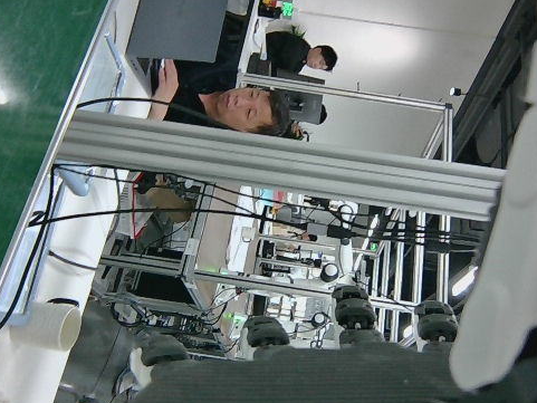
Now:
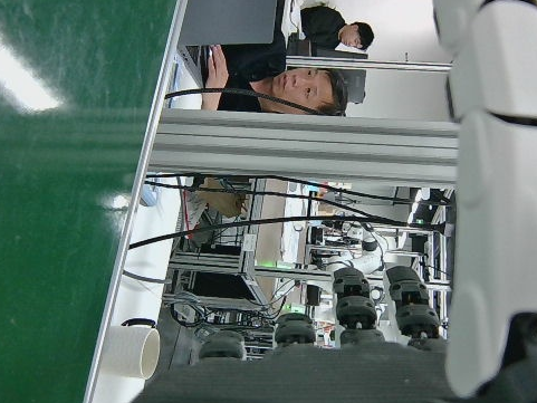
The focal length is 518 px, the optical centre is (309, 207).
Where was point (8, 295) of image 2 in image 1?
out of view
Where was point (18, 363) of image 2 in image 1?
out of view
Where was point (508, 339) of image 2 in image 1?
on the gripper
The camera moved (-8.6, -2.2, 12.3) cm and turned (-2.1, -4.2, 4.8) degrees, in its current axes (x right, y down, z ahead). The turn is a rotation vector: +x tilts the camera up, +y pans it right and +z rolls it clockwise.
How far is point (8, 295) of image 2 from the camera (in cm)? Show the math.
Match in image 1: out of view, so can't triangulate
Depth by eye: about 21.5 cm
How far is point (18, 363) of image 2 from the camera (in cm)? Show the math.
Match in image 1: out of view, so can't triangulate
Depth by eye: about 22.6 cm
